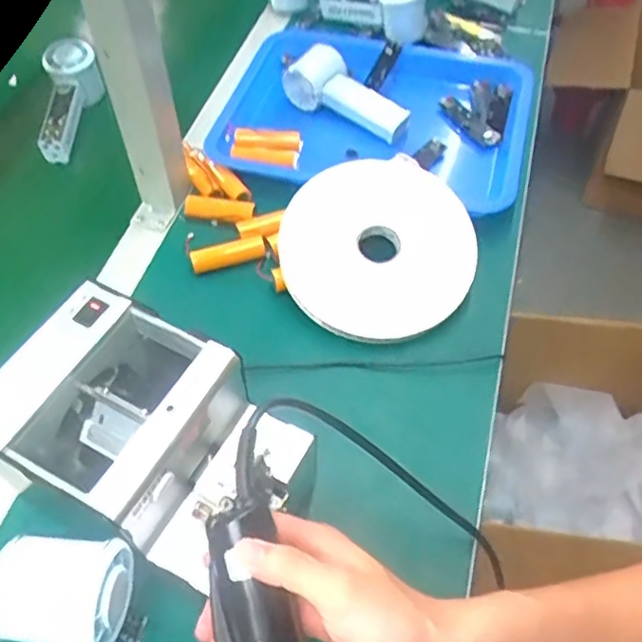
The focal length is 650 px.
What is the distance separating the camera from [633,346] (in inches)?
43.63

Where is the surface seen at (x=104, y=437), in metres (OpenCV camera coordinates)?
(-0.137, 0.074, 0.410)

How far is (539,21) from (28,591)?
2.909 ft

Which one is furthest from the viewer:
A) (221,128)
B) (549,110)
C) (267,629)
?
(549,110)

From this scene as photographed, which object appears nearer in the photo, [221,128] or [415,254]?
[415,254]

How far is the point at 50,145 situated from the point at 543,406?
36.48 inches

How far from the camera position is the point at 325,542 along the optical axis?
14.50 inches

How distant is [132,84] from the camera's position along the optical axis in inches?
22.32

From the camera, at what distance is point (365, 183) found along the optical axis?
613mm

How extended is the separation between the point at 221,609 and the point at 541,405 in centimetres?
96.2

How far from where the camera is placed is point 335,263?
0.595 meters

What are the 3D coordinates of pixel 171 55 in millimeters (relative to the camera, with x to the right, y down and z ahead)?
(-305, -541, 1321)

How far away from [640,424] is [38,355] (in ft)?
3.449

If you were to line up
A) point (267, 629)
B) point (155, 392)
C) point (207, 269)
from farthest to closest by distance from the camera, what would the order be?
point (207, 269), point (155, 392), point (267, 629)

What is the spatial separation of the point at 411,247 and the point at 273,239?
0.135 metres

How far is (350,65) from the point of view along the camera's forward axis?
2.551 feet

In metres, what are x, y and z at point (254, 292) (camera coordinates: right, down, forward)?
(-0.063, -0.026, 0.613)

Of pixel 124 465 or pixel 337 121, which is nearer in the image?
pixel 124 465

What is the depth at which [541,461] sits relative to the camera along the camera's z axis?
1197mm

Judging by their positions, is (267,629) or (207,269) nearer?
(267,629)

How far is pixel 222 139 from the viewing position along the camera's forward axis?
698 millimetres

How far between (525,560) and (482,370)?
436mm

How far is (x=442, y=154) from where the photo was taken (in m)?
0.731
